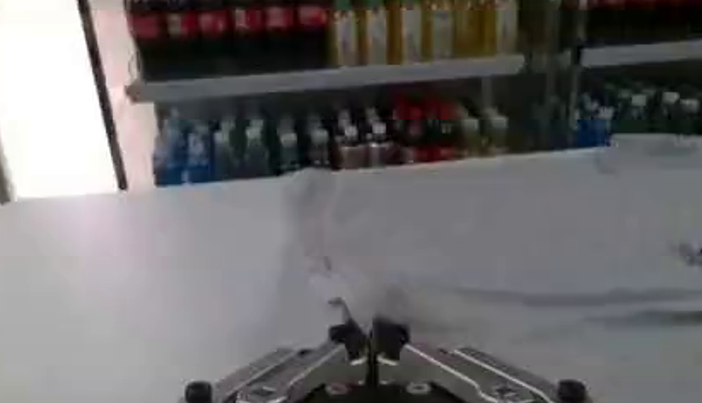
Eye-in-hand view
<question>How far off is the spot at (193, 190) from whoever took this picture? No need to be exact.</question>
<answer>52 centimetres</answer>
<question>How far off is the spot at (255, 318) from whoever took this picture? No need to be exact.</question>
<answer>34 centimetres</answer>
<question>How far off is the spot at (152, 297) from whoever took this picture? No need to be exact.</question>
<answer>37 centimetres</answer>
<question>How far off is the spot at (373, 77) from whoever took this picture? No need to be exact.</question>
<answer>126 centimetres</answer>
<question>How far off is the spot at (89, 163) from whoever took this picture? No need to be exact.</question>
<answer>193 centimetres</answer>
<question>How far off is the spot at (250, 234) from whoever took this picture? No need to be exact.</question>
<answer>44 centimetres</answer>
